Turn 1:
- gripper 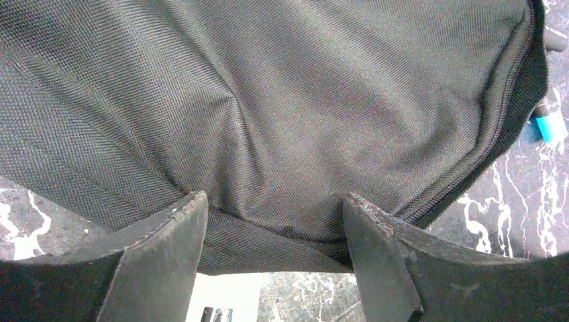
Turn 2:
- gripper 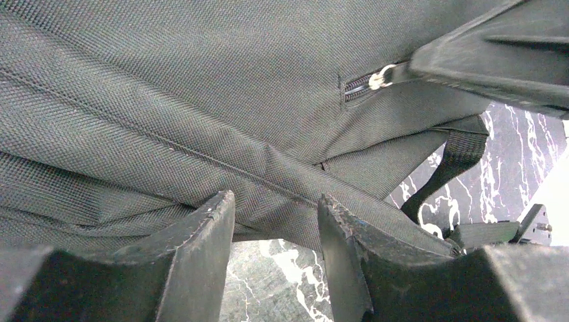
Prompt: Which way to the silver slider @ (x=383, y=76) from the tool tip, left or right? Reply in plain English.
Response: To grasp the silver slider @ (x=383, y=76), the jaws have to slide right.

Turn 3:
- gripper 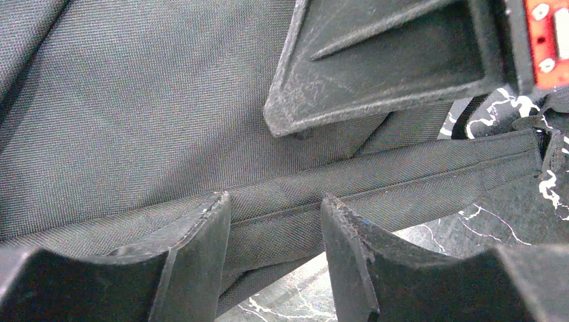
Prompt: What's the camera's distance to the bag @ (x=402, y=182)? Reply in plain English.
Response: Along the camera's viewing axis, the bag @ (x=402, y=182) is 162 millimetres out.

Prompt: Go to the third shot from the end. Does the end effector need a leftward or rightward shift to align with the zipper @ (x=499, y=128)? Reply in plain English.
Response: To reach the zipper @ (x=499, y=128), the hand has to go right.

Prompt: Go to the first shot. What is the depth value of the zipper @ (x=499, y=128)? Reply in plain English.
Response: The camera's distance to the zipper @ (x=499, y=128) comes out to 191 millimetres.

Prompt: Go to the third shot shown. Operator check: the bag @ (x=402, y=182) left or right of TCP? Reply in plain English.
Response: In the photo, the bag @ (x=402, y=182) is found to the right of the gripper.

